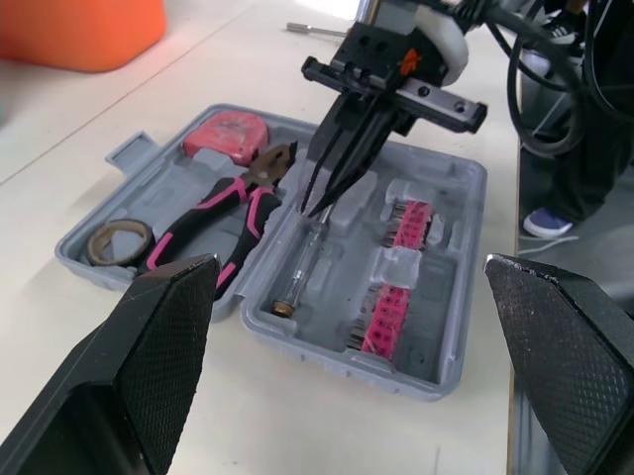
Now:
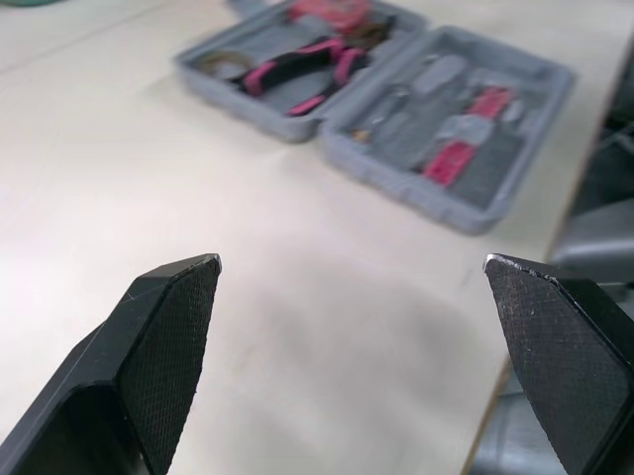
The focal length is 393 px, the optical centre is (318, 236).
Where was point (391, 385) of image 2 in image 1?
out of view
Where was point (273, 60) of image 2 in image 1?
[173, 229]
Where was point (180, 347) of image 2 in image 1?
on the gripper
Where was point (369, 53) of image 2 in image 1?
[279, 186]
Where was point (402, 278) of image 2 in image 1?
out of view
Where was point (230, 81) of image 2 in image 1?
[125, 266]
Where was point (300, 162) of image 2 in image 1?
[224, 355]
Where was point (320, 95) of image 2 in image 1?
[233, 261]
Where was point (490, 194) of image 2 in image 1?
[436, 343]
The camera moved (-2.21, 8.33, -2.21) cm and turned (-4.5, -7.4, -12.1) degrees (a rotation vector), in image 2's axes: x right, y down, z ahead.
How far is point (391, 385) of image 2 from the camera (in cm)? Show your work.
Same point in image 1: out of view, so can't triangulate
Depth by eye ≈ 16.5 cm
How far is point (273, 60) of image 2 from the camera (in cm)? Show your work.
Same point in image 1: (173, 229)
Lens distortion: small
Without the rotation = (173, 229) rotated by (4.5, 7.4, 12.1) degrees = (235, 175)
Parallax in y = 175 − 60 = 115 px
Pixels from centre = 175 − 236 = -61 px
Depth = (focal length × move down − pixels from centre × move ahead) / parallax = (393 × 8.33 − (-61) × (-2.21)) / 115 = (3273.69 − 134.81) / 115 = 3138.88 / 115 = 27.3 cm
